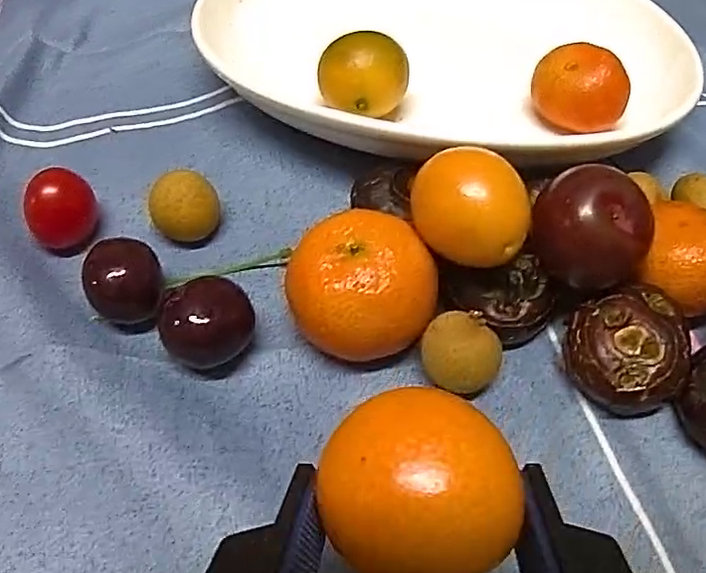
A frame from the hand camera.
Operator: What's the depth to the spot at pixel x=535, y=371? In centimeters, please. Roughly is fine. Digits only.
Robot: 18
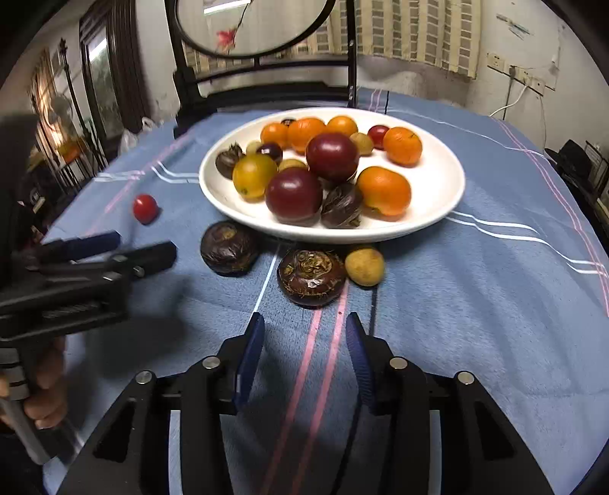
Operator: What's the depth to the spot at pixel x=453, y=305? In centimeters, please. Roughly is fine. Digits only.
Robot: 13
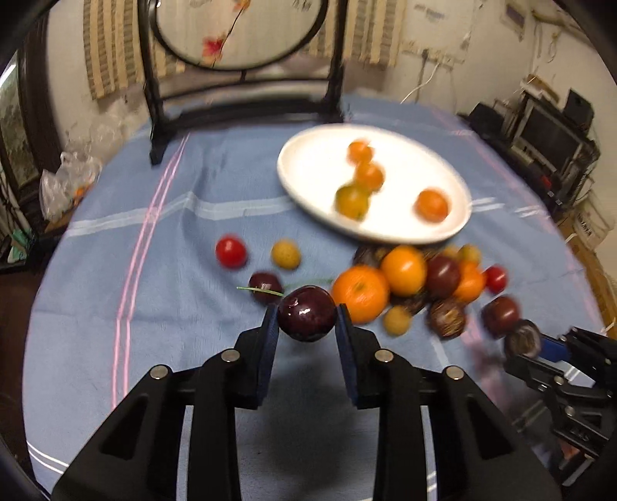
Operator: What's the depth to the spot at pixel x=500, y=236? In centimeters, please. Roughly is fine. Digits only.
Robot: 27
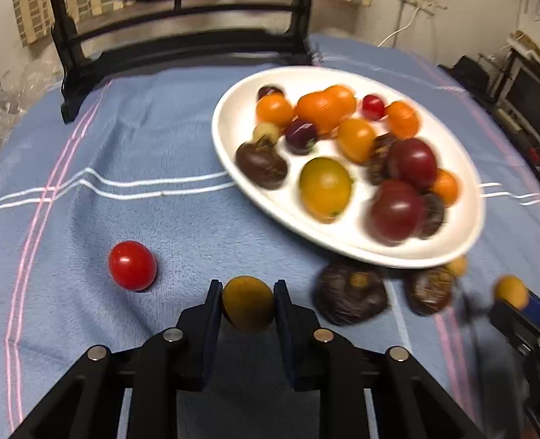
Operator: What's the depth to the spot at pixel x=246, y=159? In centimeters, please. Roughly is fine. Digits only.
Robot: 16
